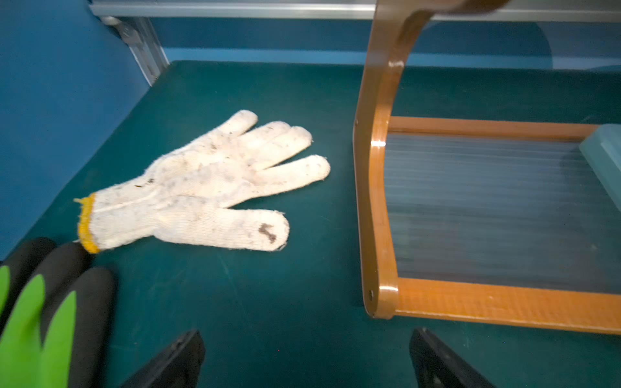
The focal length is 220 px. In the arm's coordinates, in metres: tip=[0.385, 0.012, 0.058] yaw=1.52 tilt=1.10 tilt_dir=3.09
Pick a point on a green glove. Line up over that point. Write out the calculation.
Green glove: at (55, 301)
Going straight down, the gripper lands at: (307, 345)
Offset right in the image ≈ -0.159 m
Offset up in the image ≈ 0.022 m
Image right, in the arm's axes = (cos(yaw), sin(yaw)) = (cos(1.52), sin(1.52)) = (0.051, 0.999)
Image up, in the arm's axes = (-sin(yaw), cos(yaw)) = (-0.999, 0.051)
Move = offset right · image right + offset up · image up = -0.159 · (0.051, 0.999) + 0.022 · (-0.999, 0.051) = (-0.030, -0.158) m
New position = tip + move = (0.385, 0.012) + (-0.030, -0.158) = (0.355, -0.146) m
Distance to move = √((-0.030)² + (-0.158)²) = 0.161 m
Lined up already (within 0.02 m)? 0.161 ≥ 0.02, so no
